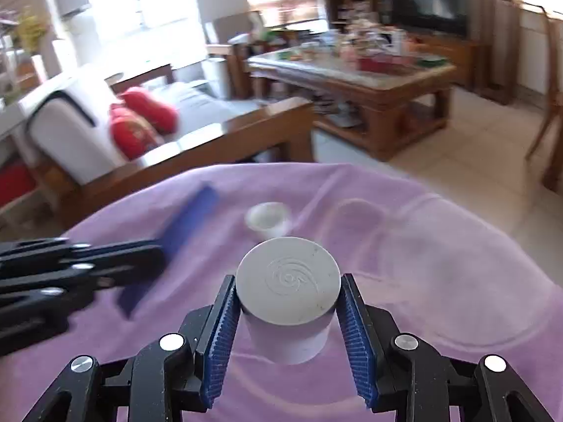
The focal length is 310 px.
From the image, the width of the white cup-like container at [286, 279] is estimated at 3.5 cm.
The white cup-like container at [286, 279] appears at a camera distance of 10.6 cm.
